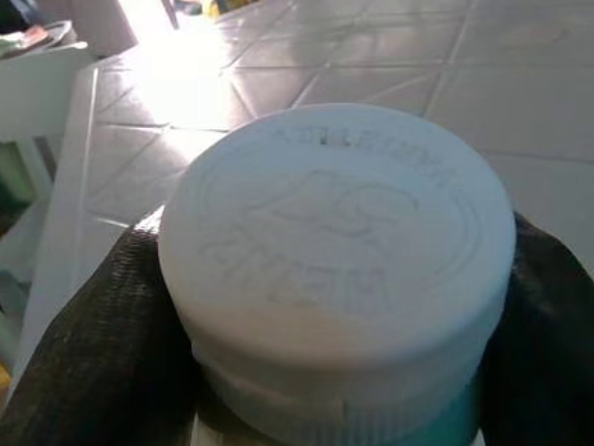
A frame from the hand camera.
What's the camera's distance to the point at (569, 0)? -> Approx. 44.9 cm
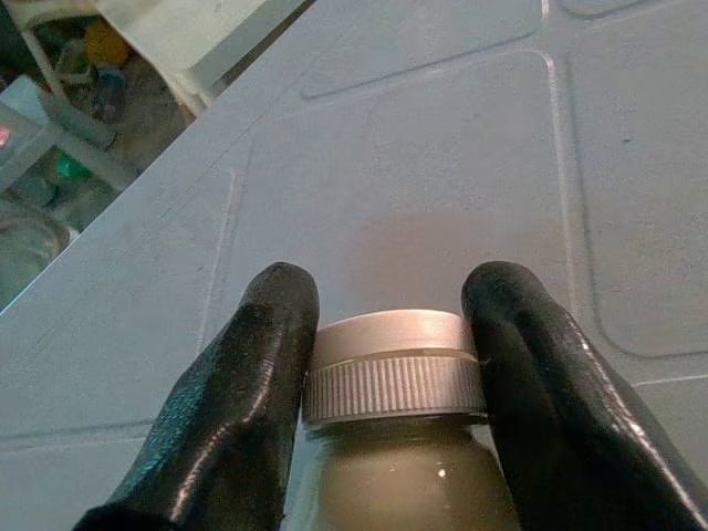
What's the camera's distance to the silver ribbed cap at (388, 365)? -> Approx. 7.6 cm
